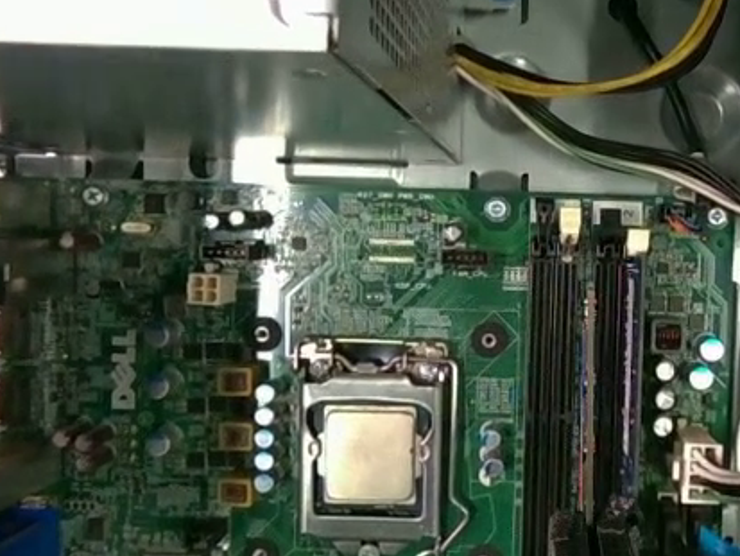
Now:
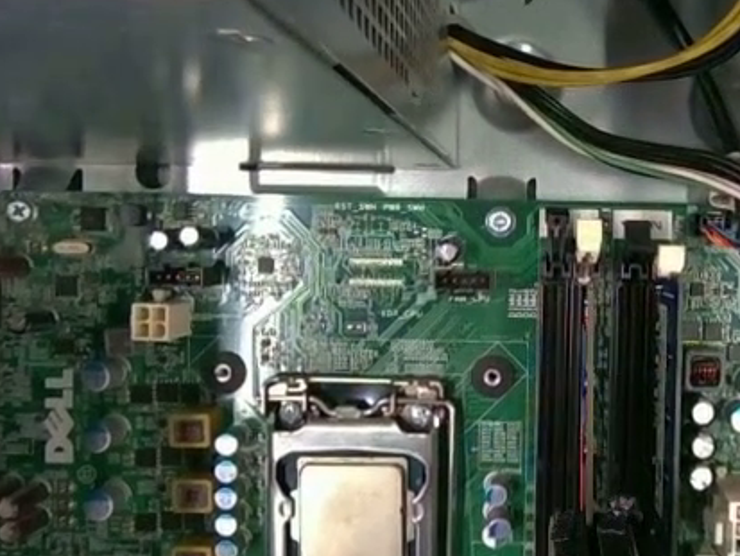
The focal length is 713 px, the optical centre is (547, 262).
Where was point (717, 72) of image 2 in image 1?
[683, 84]
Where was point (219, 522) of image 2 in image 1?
[258, 459]
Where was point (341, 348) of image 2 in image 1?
[361, 314]
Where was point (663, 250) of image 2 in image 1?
[632, 233]
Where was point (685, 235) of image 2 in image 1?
[653, 222]
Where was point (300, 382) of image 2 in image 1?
[327, 343]
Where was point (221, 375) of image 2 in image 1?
[260, 336]
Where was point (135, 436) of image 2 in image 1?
[186, 387]
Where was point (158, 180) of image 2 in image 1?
[206, 171]
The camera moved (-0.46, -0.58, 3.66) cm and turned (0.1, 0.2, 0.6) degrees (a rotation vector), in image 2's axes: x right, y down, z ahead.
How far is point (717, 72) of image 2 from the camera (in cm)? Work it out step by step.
In image 1: (683, 84)
Lens distortion: small
Corrected for the turn = (683, 84) rotated by (-0.1, -0.2, -0.6) degrees = (679, 84)
Disparity in x = 679 - 717 = -38 px
Pixels from centre = 679 - 547 = 132 px
Depth = (focal length * move right - pixels from centre * move ahead) / disparity = (713 * (-0.46) - 132 * 3.66) / (-38) = (-327.98 - 483.12) / (-38) = -811.1 / (-38) = 21.3 cm
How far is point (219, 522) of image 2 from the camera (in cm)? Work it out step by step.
In image 1: (258, 459)
Lens distortion: small
Corrected for the turn = (258, 459) rotated by (-0.1, -0.2, -0.6) degrees = (257, 464)
Disparity in y = 464 - 522 = -58 px
Pixels from centre = 464 - 262 = 202 px
Depth = (focal length * move down - pixels from centre * move ahead) / disparity = (713 * (-0.58) - 202 * 3.66) / (-58) = (-413.54 - 739.32) / (-58) = -1152.86 / (-58) = 19.9 cm
